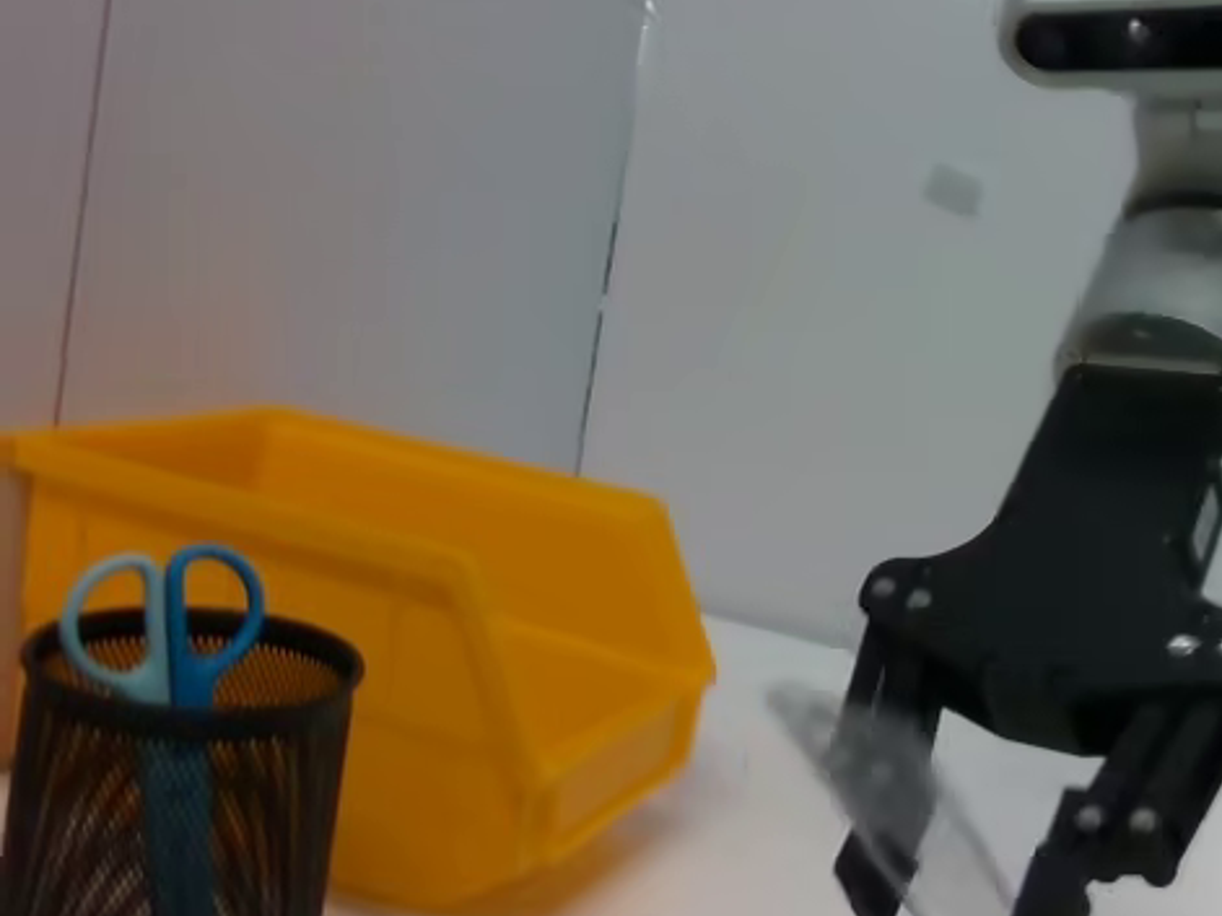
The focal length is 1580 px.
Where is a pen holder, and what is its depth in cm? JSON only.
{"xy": [159, 821], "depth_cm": 36.4}
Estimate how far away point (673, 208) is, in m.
0.920
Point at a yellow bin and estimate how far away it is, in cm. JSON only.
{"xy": [551, 652], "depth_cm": 60.3}
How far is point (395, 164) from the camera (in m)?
0.718
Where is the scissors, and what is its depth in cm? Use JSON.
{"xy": [169, 678], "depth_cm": 42.4}
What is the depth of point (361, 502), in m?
0.636
